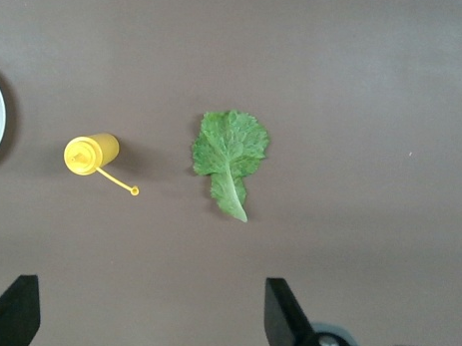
Operator: From the wrist camera's view, which side of the leaf faces away from the gripper: left or right?
Robot: Right.
Operator: To slide the leaf until it touches the yellow squeeze bottle at (86, 154), which way, right or left, must the leaf be pushed as seen in the image?
Robot: Left.
Operator: If the gripper pulled the yellow squeeze bottle at (86, 154) sideways toward itself, which way would the yellow squeeze bottle at (86, 154) slide, right or left, from the camera's view?
Robot: Right.
